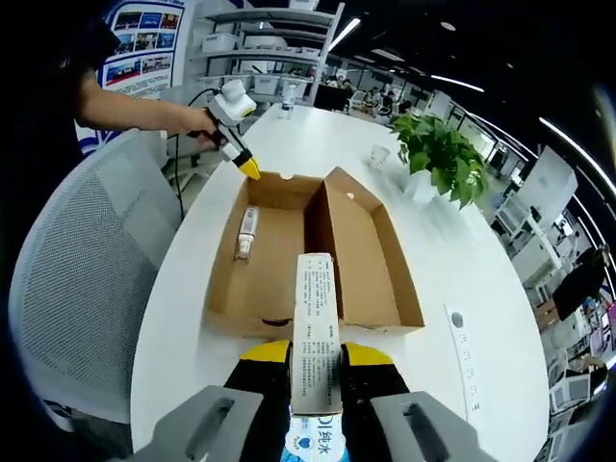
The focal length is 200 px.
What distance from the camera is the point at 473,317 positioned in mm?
368

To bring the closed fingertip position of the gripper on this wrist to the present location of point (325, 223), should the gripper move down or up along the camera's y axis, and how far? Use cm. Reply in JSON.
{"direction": "up", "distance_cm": 9.5}

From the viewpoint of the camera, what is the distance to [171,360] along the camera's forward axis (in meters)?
0.198

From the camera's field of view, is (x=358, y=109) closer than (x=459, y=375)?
No

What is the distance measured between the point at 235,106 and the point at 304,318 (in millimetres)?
344

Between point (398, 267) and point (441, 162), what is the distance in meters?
0.373

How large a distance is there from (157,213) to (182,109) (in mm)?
211

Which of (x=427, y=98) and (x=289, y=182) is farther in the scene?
(x=427, y=98)

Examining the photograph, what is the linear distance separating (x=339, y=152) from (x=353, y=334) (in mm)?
690

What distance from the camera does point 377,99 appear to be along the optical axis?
14.226 feet

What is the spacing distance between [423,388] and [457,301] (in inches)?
9.30

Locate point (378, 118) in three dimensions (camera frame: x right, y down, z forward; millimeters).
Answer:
(1566, -3279, 4240)

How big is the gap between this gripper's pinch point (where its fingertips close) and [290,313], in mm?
177

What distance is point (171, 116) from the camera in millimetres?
227

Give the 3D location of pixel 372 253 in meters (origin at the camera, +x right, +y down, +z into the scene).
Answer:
(0.104, 0.010, 0.370)

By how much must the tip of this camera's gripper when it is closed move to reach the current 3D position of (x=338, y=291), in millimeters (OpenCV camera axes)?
(14, -3, 113)

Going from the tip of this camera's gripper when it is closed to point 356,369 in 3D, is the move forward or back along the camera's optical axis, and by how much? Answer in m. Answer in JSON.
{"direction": "back", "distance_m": 0.050}

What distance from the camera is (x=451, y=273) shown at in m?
0.445

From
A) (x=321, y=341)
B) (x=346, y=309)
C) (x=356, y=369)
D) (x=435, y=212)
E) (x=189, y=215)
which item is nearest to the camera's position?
(x=356, y=369)

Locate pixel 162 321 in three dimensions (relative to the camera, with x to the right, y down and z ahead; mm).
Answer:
(-234, 112, 227)

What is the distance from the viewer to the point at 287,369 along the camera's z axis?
0.082m

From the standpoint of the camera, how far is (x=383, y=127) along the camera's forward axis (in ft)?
4.742

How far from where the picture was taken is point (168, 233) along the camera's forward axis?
360 mm

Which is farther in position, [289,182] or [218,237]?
[289,182]

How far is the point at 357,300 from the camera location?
0.821ft

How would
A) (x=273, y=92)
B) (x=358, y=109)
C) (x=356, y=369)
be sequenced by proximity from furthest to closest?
1. (x=358, y=109)
2. (x=273, y=92)
3. (x=356, y=369)

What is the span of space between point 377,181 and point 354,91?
495.0 centimetres
